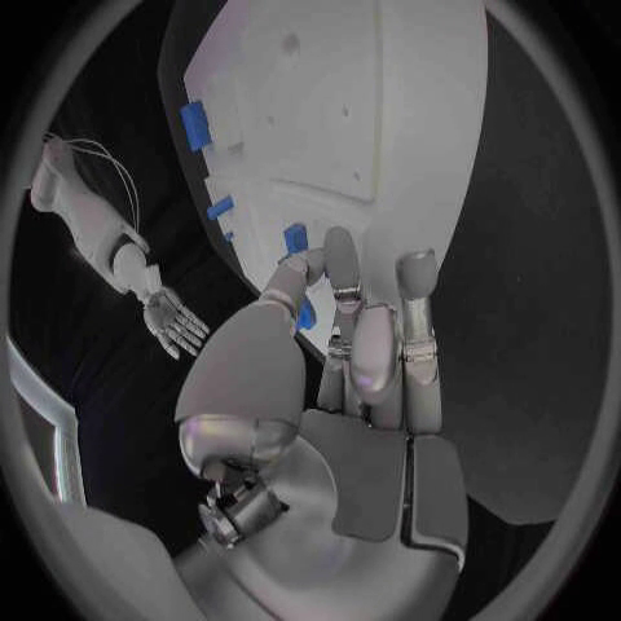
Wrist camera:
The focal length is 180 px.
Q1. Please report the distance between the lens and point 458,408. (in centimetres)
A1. 13.6 centimetres

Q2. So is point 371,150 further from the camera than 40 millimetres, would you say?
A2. yes

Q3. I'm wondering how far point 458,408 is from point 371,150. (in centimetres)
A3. 20.3 centimetres

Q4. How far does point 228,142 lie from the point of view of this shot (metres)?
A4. 0.137 metres

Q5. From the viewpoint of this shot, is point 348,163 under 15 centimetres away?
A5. yes

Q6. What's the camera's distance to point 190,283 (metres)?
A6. 1.101 metres

